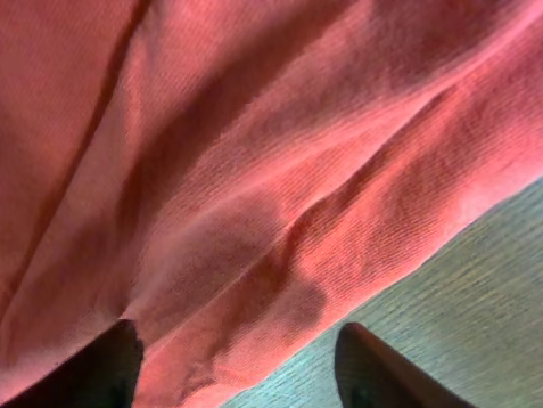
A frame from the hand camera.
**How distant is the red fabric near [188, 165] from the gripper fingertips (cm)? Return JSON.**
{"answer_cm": 5.0}

